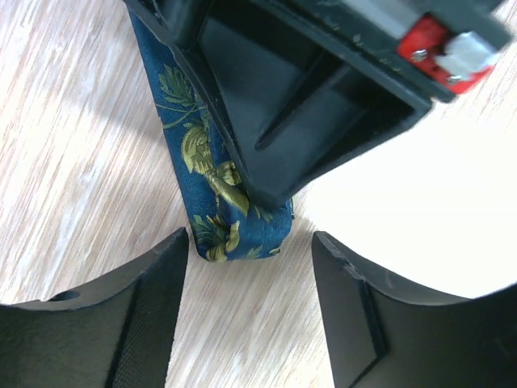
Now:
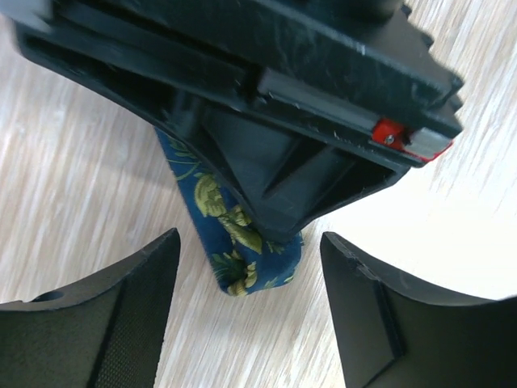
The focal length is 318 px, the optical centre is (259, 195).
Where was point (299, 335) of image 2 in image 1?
[261, 309]
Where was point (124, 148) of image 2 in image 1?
[90, 80]
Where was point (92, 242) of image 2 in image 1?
[44, 181]
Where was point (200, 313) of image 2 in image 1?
hidden
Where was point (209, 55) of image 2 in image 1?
moved
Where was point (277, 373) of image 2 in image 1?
[233, 351]
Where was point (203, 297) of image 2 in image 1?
hidden
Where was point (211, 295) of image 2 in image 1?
hidden
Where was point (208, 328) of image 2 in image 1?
hidden
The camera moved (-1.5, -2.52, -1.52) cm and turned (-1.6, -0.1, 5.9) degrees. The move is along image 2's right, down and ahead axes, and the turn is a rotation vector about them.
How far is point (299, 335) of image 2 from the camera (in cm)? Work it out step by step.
Same point in image 1: (261, 309)
Lens distortion: small
Corrected for the turn = (261, 309) rotated by (1.6, 0.1, -5.9) degrees = (273, 298)
Parallax in y = 298 - 335 = -37 px
Pixels from centre = 298 - 195 = 103 px
Depth = (focal length * move down - pixels from centre * move ahead) / parallax = (318 * (-2.52) - 103 * (-1.52)) / (-37) = (-801.36 - (-156.56)) / (-37) = -644.8 / (-37) = 17.4 cm
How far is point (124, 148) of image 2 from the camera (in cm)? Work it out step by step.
Same point in image 1: (90, 80)
Lens distortion: small
Corrected for the turn = (90, 80) rotated by (1.6, 0.1, -5.9) degrees = (78, 88)
Parallax in y = 88 - 148 = -60 px
Pixels from centre = 88 - 195 = -107 px
Depth = (focal length * move down - pixels from centre * move ahead) / parallax = (318 * (-2.52) - (-107) * (-1.52)) / (-60) = (-801.36 - 162.64) / (-60) = -964 / (-60) = 16.1 cm
